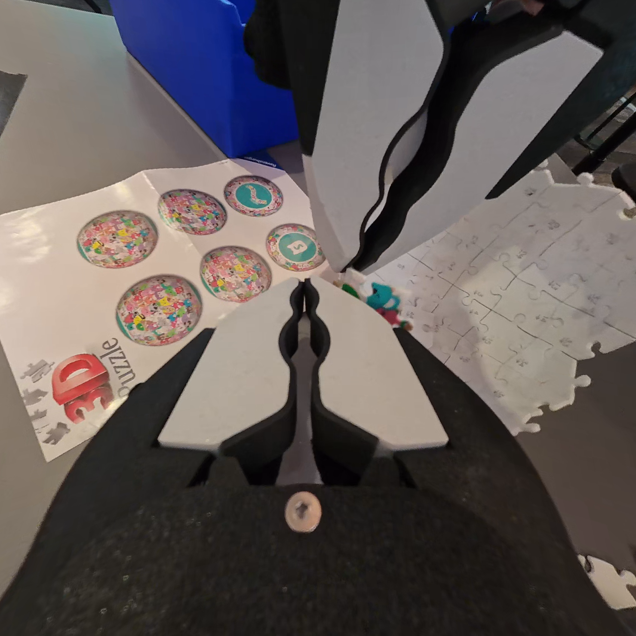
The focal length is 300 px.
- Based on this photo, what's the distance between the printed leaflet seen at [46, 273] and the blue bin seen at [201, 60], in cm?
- 16.9 cm
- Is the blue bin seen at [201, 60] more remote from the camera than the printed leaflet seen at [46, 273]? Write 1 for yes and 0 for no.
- 1
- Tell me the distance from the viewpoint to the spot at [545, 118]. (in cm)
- 7.9 cm
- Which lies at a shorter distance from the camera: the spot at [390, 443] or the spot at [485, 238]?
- the spot at [390, 443]
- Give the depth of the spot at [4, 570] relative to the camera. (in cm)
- 11.3 cm
